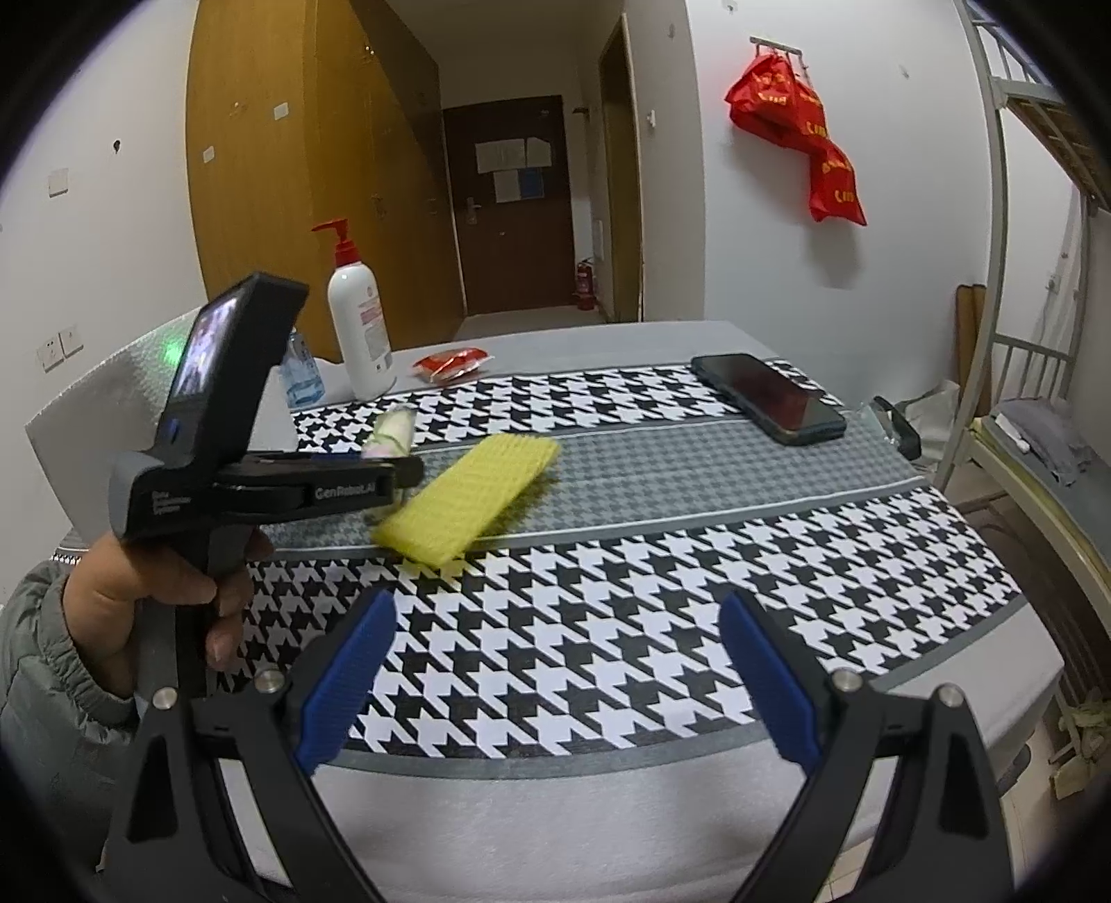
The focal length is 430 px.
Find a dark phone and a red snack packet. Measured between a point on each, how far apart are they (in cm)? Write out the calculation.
Dark phone: at (789, 412), depth ≈ 30.9 cm
Red snack packet: at (441, 368), depth ≈ 42.1 cm
Offset across the image ≈ 31.4 cm
Depth offset = 42.1 - 30.9 = 11.2 cm
Distance = sqrt(offset across the image^2 + depth offset^2) = sqrt(31.4^2 + 11.2^2) = 33.3 cm
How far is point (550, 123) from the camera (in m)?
2.783
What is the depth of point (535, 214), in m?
3.297
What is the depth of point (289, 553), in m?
0.237
